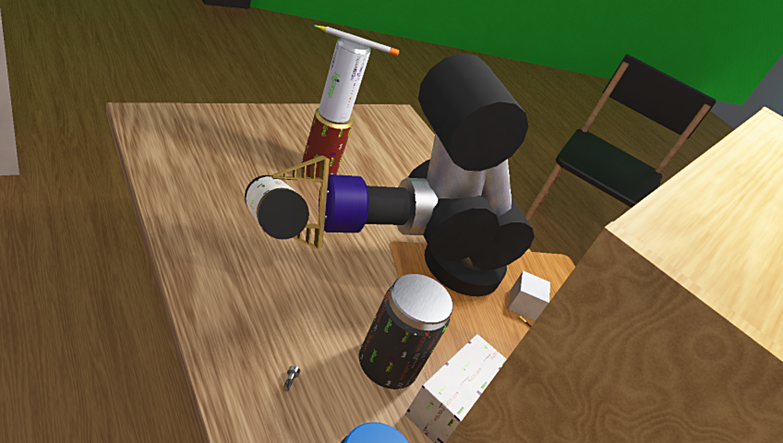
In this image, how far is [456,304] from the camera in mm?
912

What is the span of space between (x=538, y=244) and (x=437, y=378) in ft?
7.081

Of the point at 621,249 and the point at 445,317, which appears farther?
the point at 445,317

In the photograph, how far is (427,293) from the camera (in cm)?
70.6

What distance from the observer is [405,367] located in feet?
2.365

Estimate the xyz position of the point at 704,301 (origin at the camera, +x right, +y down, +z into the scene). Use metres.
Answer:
(0.165, 0.042, 0.308)

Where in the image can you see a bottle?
(276, 207)

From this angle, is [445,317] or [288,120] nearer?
[445,317]

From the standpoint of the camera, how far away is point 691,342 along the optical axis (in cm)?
31.8

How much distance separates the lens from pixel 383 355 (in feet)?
2.353

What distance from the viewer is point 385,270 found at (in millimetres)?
918

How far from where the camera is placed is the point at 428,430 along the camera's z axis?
2.345 feet

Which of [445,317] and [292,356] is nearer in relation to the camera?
[445,317]

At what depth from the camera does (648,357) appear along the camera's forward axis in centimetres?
33.8

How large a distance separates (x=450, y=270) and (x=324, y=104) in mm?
335

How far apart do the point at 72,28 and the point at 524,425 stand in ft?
10.431

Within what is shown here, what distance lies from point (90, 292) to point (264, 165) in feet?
3.679

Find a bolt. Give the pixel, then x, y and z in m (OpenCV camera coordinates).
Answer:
[292,375], at (-0.122, 0.189, 0.714)

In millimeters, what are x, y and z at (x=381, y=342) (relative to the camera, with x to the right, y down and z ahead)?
(-12, 148, 711)
